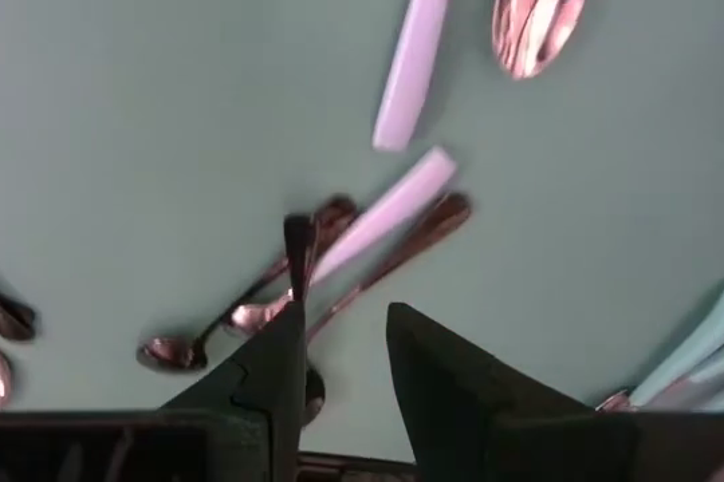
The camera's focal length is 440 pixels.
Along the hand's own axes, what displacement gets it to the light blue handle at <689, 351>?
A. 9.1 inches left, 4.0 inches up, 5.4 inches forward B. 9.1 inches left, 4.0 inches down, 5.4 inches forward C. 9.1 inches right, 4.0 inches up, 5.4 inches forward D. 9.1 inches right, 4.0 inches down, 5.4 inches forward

D. 9.1 inches right, 4.0 inches down, 5.4 inches forward

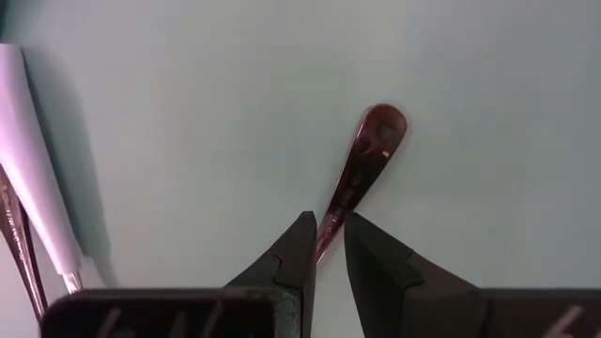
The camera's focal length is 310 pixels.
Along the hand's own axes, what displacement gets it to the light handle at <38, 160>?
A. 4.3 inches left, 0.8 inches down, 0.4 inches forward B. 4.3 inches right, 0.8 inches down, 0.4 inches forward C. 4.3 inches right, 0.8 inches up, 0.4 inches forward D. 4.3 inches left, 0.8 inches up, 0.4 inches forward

D. 4.3 inches left, 0.8 inches up, 0.4 inches forward

